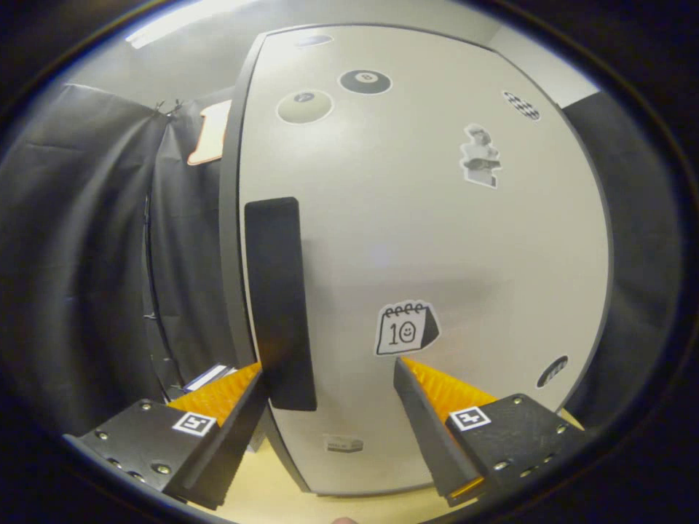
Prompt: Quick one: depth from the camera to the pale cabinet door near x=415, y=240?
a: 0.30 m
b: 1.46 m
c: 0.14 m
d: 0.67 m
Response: c: 0.14 m

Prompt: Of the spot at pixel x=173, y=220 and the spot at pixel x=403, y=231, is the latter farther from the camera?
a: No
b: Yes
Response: a: No

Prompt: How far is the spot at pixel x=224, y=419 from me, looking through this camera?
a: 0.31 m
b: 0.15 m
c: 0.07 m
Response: c: 0.07 m

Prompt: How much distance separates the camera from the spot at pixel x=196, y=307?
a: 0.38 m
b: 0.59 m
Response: b: 0.59 m

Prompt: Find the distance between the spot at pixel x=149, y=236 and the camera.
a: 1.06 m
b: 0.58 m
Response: b: 0.58 m

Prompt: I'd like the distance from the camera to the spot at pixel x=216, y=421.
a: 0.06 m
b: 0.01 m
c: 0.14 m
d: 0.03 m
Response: a: 0.06 m

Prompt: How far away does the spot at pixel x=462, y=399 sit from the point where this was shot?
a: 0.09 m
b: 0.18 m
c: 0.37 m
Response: a: 0.09 m

